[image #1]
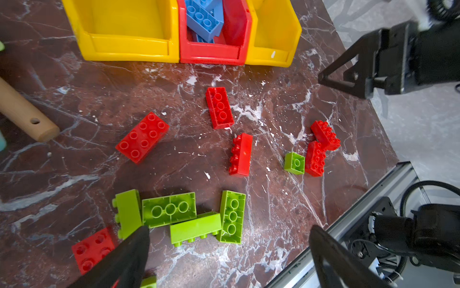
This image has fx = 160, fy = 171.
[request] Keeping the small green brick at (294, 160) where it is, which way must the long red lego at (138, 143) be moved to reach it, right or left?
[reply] right
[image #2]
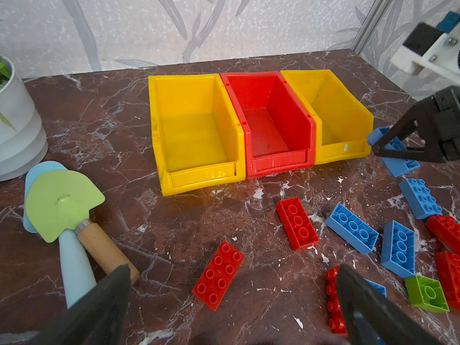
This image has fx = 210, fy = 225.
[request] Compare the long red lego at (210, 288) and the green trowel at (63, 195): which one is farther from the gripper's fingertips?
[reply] green trowel
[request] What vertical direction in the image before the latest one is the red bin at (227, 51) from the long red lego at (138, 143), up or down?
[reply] up
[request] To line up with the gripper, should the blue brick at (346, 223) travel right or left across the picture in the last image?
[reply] left
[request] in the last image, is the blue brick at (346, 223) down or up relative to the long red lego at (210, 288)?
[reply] up
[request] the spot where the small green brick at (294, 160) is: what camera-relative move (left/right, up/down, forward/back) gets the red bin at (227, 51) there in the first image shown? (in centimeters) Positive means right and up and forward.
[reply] (+12.7, -18.0, +2.4)
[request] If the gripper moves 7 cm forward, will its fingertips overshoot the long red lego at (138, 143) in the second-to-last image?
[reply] no
